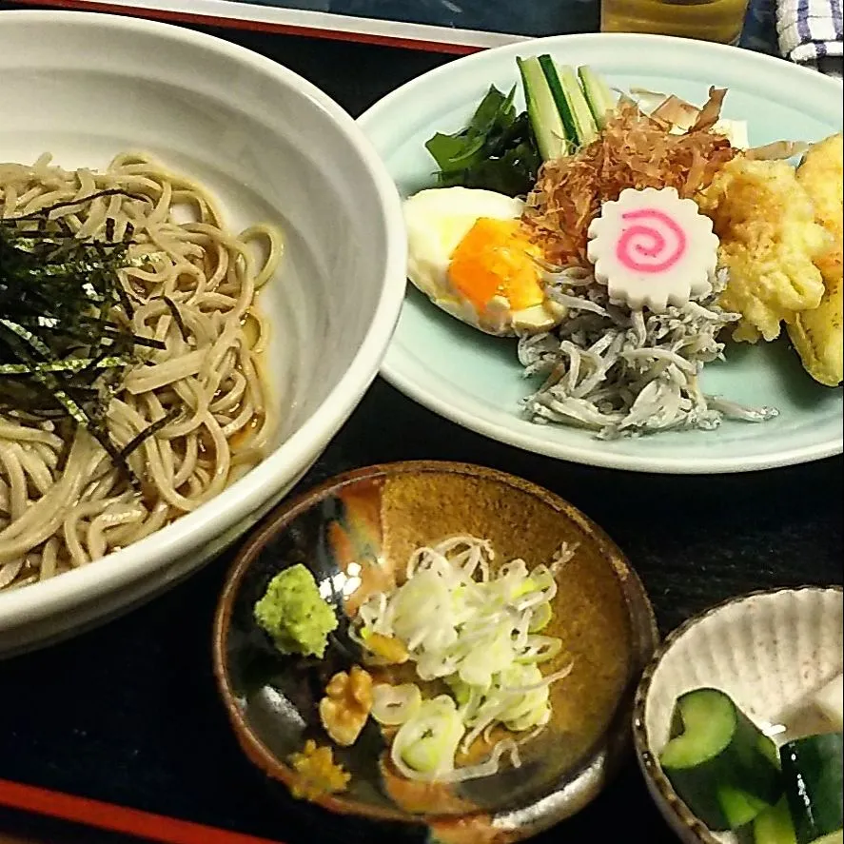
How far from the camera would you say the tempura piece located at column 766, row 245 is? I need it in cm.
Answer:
42.4
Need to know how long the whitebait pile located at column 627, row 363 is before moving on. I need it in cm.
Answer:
7.8
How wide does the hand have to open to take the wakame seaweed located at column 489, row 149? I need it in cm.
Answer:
3.3
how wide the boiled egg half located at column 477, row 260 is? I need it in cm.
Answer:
4.0
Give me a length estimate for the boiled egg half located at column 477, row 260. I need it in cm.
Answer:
5.7
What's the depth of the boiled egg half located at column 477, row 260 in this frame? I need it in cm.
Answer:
49.9
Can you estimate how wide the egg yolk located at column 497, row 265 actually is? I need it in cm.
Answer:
3.1
